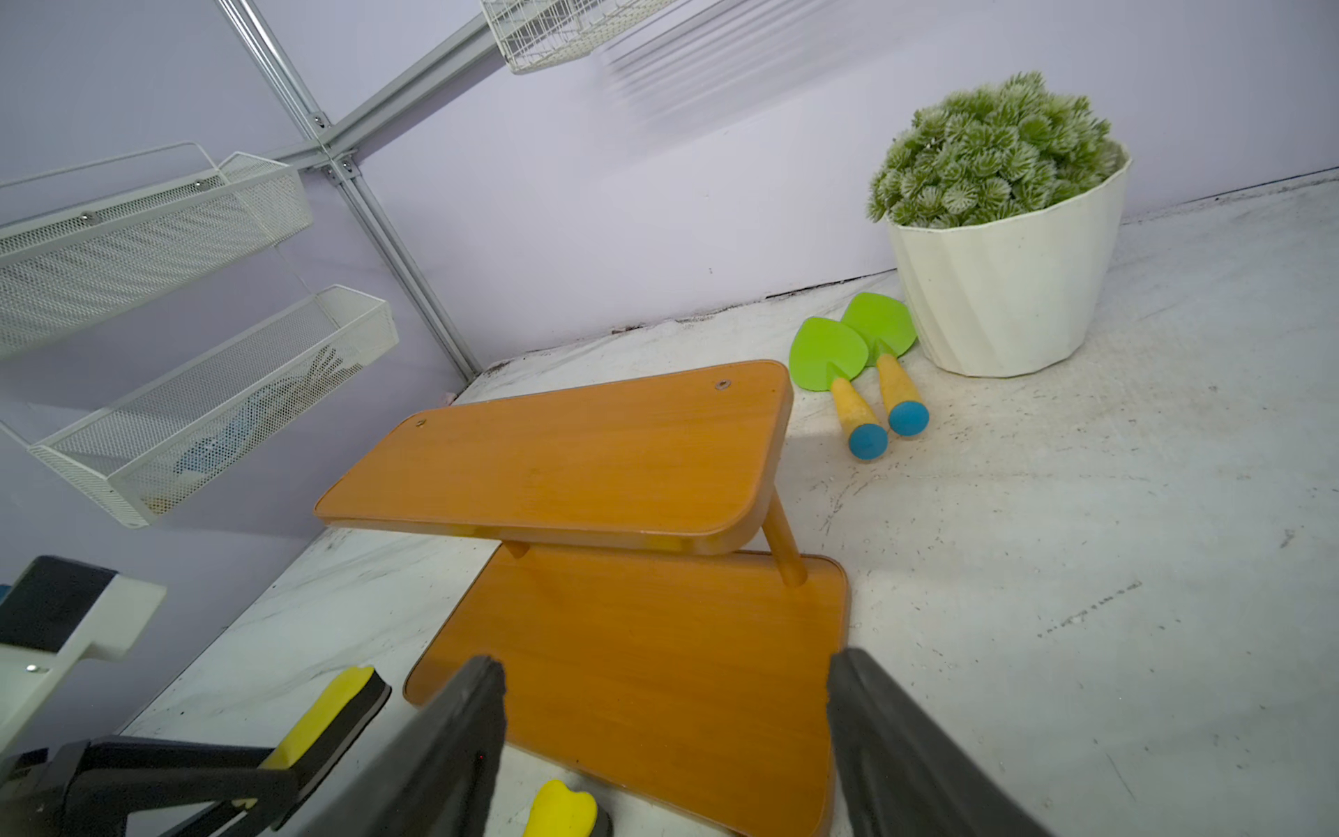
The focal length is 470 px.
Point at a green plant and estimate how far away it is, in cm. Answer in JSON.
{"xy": [1006, 149], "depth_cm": 28.6}
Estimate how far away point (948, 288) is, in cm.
32.2
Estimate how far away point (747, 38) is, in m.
0.47
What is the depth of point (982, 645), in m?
0.23
